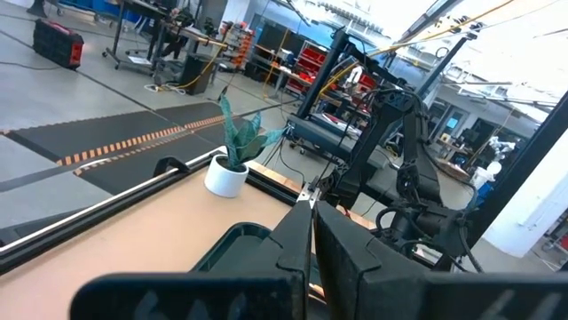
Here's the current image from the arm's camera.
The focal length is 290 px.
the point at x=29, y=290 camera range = 14.1 inches
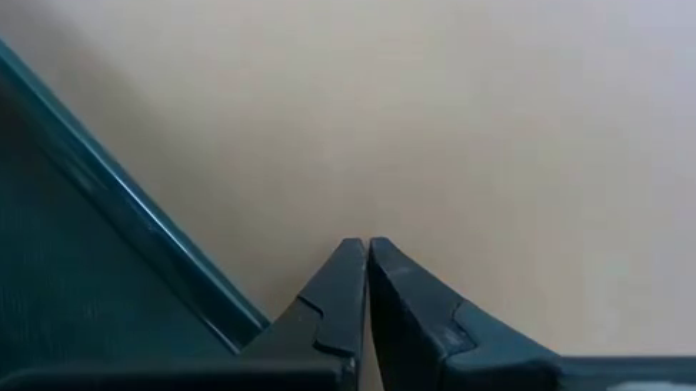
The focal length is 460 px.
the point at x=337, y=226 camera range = 4.6 inches
